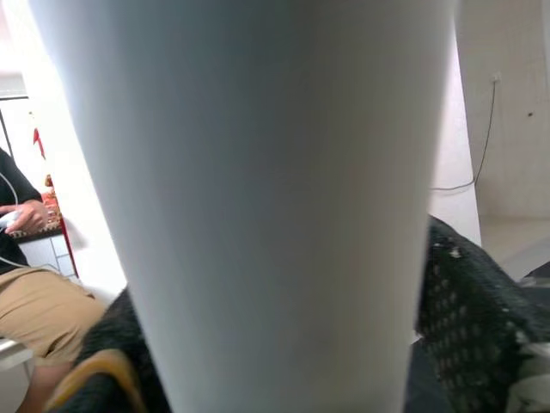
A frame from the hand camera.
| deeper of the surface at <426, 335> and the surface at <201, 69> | the surface at <426, 335> |
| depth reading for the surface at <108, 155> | 56 mm |
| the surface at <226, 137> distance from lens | 49 mm |
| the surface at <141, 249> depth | 60 mm |
